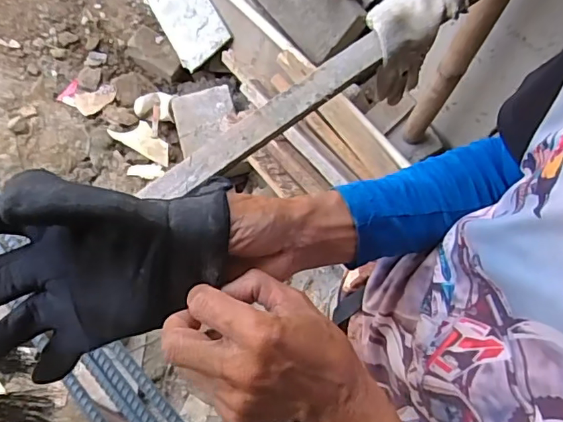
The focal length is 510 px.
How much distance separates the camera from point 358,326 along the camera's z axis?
55.7 centimetres

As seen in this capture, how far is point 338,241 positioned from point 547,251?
164 mm

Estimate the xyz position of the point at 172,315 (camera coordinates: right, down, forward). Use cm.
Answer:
(-7.3, 7.1, 34.5)

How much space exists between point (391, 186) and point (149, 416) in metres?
0.37

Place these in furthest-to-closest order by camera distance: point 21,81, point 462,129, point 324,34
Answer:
1. point 21,81
2. point 324,34
3. point 462,129

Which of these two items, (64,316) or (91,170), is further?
(91,170)

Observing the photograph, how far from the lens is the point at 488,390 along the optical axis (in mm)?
344

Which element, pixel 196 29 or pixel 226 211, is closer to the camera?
pixel 226 211

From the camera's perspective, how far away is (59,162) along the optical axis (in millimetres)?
1612

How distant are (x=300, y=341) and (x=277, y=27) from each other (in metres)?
1.38

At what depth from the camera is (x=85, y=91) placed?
1692 mm

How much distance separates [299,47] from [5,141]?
95.9 cm

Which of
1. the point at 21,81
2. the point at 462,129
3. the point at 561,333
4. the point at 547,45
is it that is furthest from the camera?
the point at 21,81

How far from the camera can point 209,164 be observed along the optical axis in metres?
0.63

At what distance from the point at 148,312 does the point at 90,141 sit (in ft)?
4.68

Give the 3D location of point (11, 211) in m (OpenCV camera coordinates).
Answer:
(-0.165, 0.000, 0.312)

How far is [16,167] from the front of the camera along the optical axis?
1578 millimetres

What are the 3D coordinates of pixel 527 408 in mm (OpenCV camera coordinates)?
(151, 121, 311)

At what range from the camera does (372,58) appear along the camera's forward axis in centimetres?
65.7

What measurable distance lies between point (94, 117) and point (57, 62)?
24.6 centimetres

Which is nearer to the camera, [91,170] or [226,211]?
[226,211]

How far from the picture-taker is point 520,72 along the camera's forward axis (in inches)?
42.32

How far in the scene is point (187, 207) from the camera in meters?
0.35
